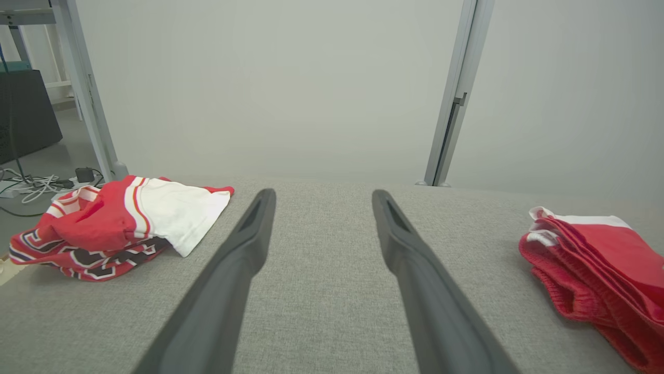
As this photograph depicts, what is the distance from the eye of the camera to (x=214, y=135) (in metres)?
0.74

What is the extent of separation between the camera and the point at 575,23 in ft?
1.84

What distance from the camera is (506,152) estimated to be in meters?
0.71

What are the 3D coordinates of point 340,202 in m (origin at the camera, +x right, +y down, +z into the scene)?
(0.012, 0.035, 0.387)

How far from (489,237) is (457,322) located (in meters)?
0.32

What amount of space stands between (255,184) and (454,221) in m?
0.32

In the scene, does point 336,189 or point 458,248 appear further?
point 336,189

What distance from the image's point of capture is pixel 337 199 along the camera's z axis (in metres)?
0.40

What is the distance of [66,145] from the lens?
5.030 feet

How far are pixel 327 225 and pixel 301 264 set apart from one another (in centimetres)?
7.4

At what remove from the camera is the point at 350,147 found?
2.403 ft

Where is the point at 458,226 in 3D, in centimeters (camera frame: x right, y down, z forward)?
(16.9, 6.2, 33.8)

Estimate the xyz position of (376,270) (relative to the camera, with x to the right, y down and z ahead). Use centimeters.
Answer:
(4.6, 9.4, 26.3)

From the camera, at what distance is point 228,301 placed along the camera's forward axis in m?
0.06

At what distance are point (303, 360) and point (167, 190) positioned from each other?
0.911 ft

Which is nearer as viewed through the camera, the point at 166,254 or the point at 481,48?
the point at 166,254

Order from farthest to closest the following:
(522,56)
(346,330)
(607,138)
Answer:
1. (607,138)
2. (522,56)
3. (346,330)

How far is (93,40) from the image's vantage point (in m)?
0.64

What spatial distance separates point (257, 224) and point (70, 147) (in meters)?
2.16

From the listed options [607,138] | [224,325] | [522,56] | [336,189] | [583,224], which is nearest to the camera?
[224,325]

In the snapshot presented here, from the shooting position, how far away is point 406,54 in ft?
2.04

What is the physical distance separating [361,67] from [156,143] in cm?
64.6
